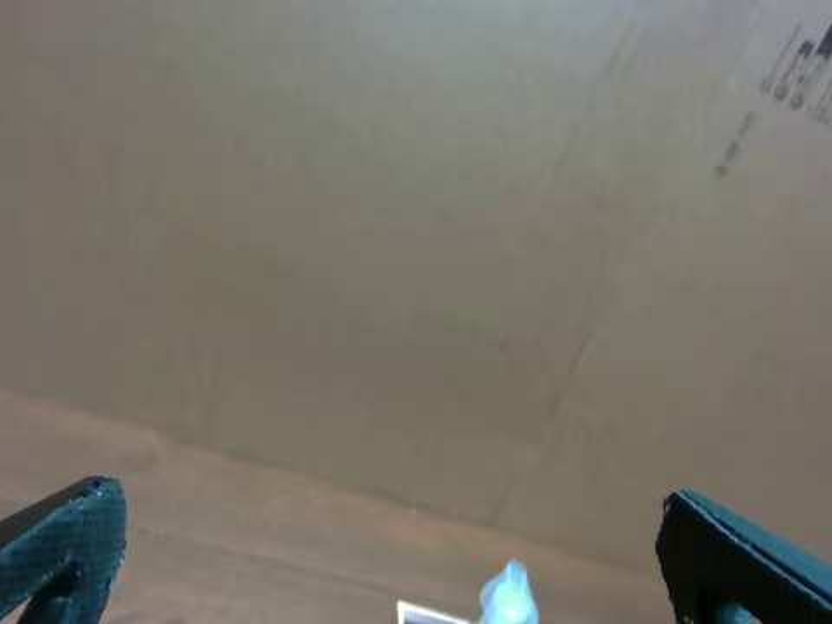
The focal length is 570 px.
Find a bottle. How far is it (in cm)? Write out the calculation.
Position in the image: (505, 595)
Edge pixels: (482, 591), (529, 591)
Apparent size = 529 - 482 = 47 px
Real size: about 2.9 cm
Distance from the camera = focal length * real size / apparent size = 570 * 2.9 / 47 = 35.2 cm
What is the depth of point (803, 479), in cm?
80.7
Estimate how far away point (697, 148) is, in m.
0.633
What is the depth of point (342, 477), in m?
0.700
